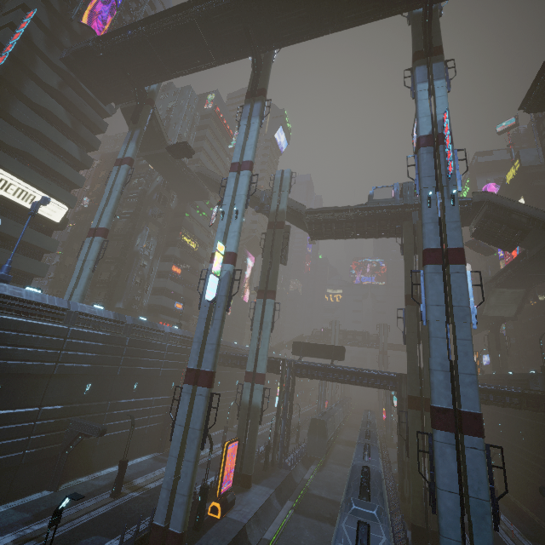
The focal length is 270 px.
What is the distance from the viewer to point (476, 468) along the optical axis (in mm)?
12852

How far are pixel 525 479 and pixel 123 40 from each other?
6433cm

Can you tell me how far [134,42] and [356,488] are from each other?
45.1m

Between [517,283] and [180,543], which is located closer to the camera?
[180,543]

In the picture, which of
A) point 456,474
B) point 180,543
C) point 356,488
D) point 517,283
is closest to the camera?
point 456,474

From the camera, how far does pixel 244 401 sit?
2795 cm

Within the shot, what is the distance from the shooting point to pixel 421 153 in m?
19.4

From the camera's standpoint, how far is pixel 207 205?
57.9 m

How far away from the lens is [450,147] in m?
17.4

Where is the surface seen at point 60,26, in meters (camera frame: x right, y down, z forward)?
(-24.90, -28.91, 32.06)

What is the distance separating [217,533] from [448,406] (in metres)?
17.2

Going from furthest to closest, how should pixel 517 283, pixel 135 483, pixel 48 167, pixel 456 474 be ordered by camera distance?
pixel 517 283 > pixel 48 167 > pixel 135 483 > pixel 456 474

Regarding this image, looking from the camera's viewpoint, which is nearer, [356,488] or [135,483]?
[356,488]

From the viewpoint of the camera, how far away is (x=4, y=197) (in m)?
27.0

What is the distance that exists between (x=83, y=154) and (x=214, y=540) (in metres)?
41.9

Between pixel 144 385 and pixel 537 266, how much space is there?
47.6 m

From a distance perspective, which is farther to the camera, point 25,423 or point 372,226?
point 372,226

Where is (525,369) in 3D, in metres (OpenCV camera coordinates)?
(50.55, 19.29, 54.38)

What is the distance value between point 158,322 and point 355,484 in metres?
39.8

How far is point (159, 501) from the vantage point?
16922mm

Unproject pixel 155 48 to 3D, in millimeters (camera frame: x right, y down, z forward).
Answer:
(-12448, -23854, 28969)

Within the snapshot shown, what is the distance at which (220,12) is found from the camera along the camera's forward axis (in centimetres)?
2523

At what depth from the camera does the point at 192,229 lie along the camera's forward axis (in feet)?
172
